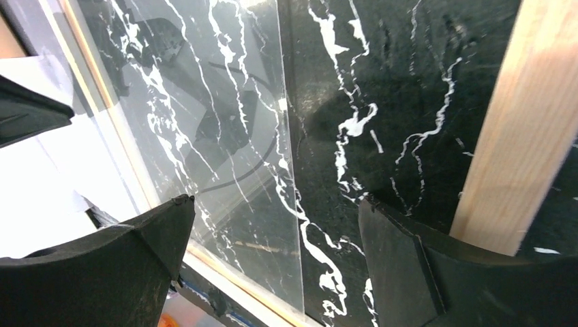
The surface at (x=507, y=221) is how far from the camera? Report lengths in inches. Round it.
4 inches.
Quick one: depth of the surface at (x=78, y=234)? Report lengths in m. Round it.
0.72 meters.
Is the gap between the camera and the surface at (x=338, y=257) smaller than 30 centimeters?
Yes.
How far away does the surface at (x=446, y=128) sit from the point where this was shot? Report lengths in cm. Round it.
11 centimeters.
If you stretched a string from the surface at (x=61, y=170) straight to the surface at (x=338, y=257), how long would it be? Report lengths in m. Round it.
0.75 meters.
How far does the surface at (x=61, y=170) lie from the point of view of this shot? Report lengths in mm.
678 millimeters.
